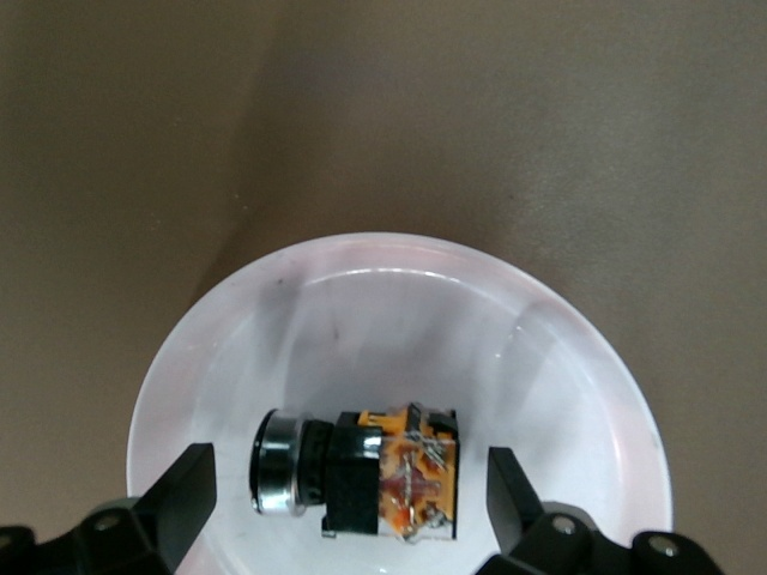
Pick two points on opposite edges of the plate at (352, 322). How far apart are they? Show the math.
Actual size ≈ 17.1 cm
Edges: (137, 404), (646, 404)
Size in the image = 646 - 137 = 509 px
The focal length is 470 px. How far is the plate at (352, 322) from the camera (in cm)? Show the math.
Distance = focal length * actual size / size in the image = 470 * 17.1 / 509 = 15.8 cm
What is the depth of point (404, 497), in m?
0.143
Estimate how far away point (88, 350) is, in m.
0.188
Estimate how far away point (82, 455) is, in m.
0.194
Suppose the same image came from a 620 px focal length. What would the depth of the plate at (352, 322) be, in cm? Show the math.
Distance = focal length * actual size / size in the image = 620 * 17.1 / 509 = 20.8 cm
